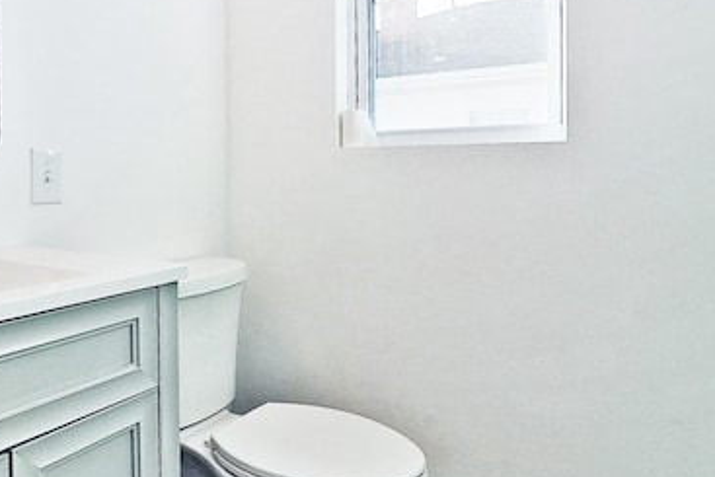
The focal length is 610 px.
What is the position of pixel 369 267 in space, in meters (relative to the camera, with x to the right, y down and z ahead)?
(0.02, 0.08, 1.70)

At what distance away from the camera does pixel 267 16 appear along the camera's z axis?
177 cm

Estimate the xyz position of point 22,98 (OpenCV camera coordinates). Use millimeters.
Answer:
(-732, -306, 1225)

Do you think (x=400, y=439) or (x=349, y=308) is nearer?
(x=400, y=439)

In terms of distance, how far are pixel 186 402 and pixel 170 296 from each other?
52 cm

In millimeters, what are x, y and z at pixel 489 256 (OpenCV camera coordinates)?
(309, 38, 1571)

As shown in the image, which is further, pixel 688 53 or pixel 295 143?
pixel 295 143

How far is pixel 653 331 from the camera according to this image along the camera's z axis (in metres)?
1.46

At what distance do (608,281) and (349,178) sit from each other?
660 mm

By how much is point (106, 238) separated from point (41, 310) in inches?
27.8

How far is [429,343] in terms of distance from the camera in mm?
1650

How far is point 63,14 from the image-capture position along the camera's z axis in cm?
130

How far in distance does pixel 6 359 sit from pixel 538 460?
125 centimetres

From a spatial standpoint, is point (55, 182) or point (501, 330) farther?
point (501, 330)

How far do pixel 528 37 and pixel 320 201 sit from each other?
677mm

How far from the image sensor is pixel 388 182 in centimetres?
165

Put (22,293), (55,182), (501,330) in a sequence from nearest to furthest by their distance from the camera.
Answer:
(22,293), (55,182), (501,330)

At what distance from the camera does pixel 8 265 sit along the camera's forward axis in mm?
1061

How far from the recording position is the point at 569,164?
1488mm

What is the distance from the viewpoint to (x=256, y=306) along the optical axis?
1853mm

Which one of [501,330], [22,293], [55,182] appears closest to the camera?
[22,293]

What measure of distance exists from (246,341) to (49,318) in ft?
3.57

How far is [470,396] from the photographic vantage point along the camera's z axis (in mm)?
1621
